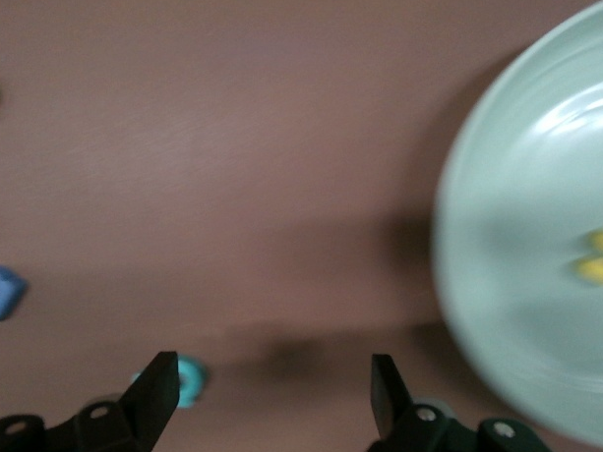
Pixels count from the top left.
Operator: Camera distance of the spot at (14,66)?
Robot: 19.6 cm.
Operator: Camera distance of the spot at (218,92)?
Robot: 19.0 cm.
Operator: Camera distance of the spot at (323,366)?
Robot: 20.1 cm.
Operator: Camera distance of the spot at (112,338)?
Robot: 20.8 cm.
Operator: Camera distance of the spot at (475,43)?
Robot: 17.9 cm.
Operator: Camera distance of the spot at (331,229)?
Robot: 19.3 cm.
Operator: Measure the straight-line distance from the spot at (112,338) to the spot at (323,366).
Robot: 11.6 cm.
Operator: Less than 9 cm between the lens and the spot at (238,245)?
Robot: Nope.
